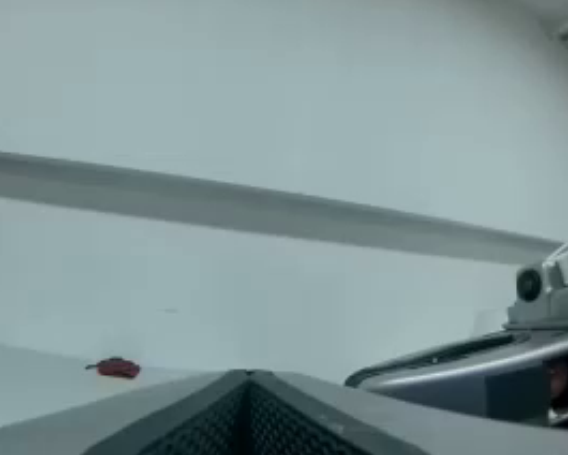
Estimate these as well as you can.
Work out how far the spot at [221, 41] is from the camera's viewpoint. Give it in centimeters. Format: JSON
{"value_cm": 83.8}
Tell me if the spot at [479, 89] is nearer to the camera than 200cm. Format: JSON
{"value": true}
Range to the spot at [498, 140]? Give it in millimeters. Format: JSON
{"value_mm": 1180}
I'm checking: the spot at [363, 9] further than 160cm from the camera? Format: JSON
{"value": false}
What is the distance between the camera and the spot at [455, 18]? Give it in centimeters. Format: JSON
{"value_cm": 114.9}
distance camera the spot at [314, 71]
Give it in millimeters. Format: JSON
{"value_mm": 918}
